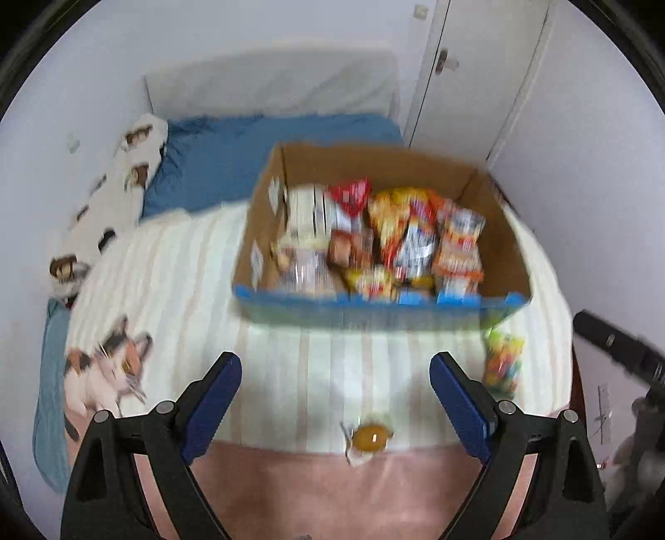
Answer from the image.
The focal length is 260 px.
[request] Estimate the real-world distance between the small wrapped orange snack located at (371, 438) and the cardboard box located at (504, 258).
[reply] Just about 283 millimeters.
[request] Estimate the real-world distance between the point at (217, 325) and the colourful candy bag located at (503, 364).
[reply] Just about 381 millimeters.
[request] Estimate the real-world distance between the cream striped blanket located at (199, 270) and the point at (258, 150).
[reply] Just about 914 millimeters.
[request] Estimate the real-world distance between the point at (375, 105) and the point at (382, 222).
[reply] Just about 1327 millimeters.
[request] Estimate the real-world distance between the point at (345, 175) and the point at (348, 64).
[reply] Just about 1206 millimeters.
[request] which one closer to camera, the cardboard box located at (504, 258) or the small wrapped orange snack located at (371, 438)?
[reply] The closer one is the small wrapped orange snack.
